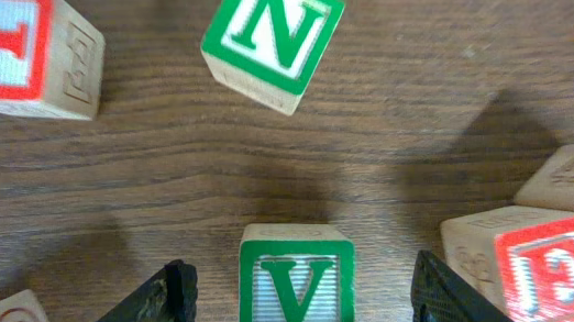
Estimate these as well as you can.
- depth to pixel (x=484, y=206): 12.8 centimetres
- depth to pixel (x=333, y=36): 12.8 centimetres
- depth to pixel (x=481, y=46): 13.1 centimetres
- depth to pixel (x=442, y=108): 12.9 centimetres
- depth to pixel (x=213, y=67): 10.7 centimetres
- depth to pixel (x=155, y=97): 12.3 centimetres
